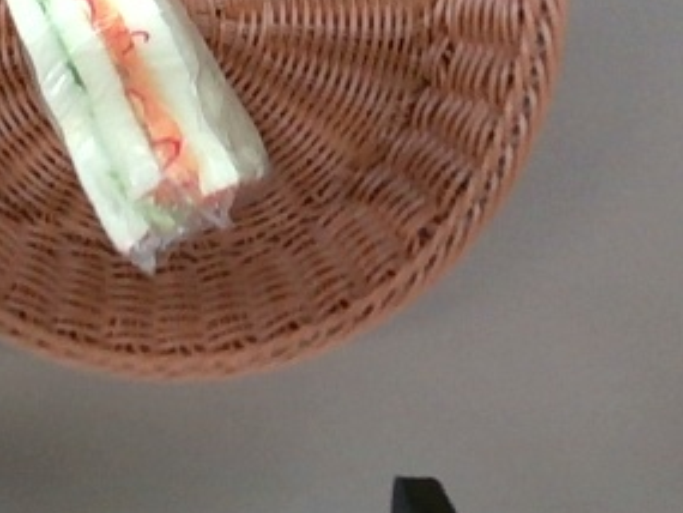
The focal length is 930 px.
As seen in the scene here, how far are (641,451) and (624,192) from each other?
0.14 meters

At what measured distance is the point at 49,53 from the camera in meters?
0.30

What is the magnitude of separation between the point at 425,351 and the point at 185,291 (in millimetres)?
126

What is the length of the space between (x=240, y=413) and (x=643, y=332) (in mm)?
197

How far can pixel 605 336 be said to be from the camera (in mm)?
474

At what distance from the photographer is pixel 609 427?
19.49 inches

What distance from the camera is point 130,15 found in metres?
0.30

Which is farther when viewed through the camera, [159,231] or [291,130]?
[291,130]

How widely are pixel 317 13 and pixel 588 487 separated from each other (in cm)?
28.6

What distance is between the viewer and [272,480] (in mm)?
484

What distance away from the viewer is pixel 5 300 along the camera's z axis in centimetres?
37.4

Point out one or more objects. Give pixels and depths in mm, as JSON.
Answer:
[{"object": "basket", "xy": [430, 159], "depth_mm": 389}]

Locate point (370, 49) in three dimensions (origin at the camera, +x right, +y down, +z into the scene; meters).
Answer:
(0.011, -0.086, 0.386)

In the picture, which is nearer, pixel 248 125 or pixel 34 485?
pixel 248 125

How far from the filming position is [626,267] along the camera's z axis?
0.46 meters

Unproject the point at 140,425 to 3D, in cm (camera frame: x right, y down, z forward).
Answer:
(-10.1, 8.5, 46.3)

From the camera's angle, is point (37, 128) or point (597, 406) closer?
point (37, 128)

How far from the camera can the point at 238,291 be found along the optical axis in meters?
0.41
